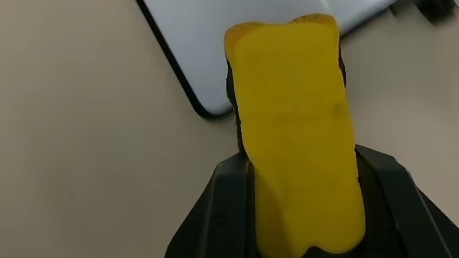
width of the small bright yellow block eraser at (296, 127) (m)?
0.024 m
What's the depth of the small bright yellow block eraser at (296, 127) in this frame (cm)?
8.8 cm
